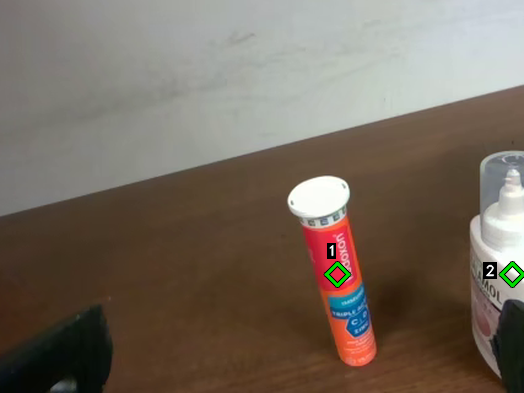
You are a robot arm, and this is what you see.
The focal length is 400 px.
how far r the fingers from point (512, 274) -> ~0.147m
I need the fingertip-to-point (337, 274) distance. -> ~0.140m
